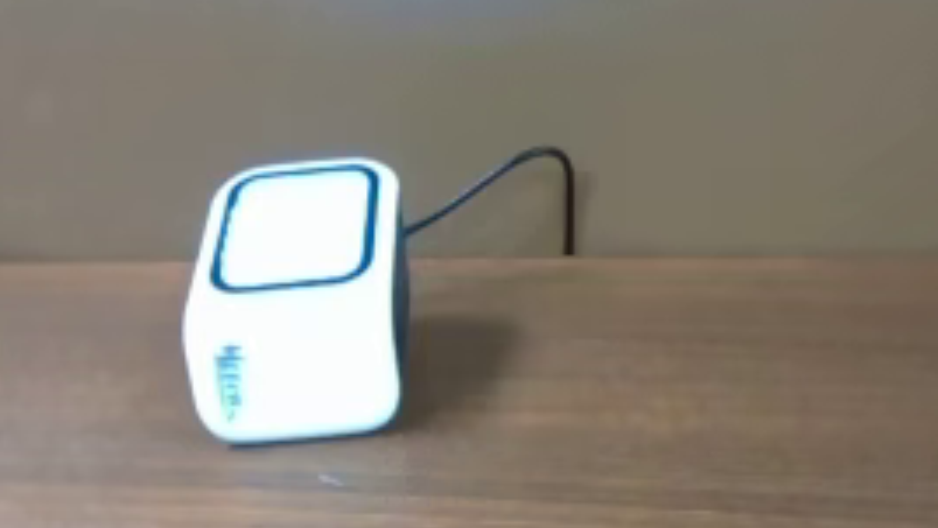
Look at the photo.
What width must the gripper clear to close on the white rounded-square barcode scanner seen at (299, 298)? Around 9.3 cm across.
Tell me the distance from the viewpoint to the white rounded-square barcode scanner seen at (299, 298). Its depth is about 48.2 cm.
